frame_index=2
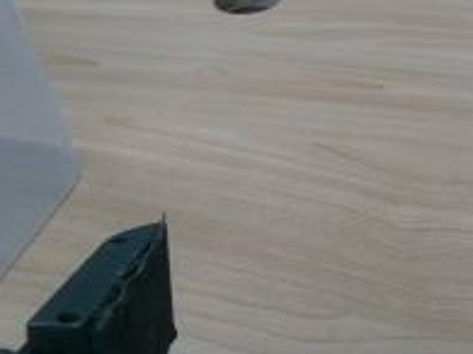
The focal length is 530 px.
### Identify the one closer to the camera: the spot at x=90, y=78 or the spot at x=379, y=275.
the spot at x=379, y=275

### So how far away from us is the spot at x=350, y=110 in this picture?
about 27.9 centimetres

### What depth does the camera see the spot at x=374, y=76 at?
about 30.2 centimetres

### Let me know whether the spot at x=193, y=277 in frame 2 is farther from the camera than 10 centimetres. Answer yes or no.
yes

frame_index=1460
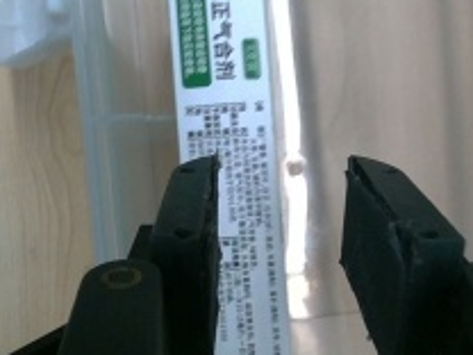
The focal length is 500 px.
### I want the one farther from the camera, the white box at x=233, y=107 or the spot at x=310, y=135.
the spot at x=310, y=135

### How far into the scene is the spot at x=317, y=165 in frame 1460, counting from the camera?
about 23.8 centimetres

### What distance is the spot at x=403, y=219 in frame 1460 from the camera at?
about 8.0 centimetres

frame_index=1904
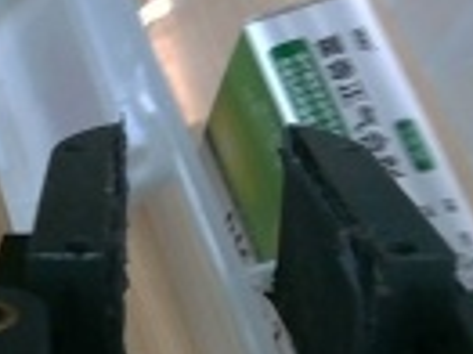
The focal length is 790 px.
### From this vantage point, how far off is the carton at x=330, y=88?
about 16.4 centimetres

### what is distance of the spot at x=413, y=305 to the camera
about 7.8 centimetres

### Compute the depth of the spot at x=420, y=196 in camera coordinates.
about 15.9 centimetres

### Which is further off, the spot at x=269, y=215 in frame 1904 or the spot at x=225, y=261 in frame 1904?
the spot at x=269, y=215 in frame 1904

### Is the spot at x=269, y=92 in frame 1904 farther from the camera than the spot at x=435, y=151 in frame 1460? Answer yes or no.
no

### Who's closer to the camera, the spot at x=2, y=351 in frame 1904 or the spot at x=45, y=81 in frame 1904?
the spot at x=2, y=351 in frame 1904

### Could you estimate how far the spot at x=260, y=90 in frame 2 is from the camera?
about 30.4 centimetres

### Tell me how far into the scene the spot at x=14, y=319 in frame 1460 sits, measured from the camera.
about 22.9 centimetres

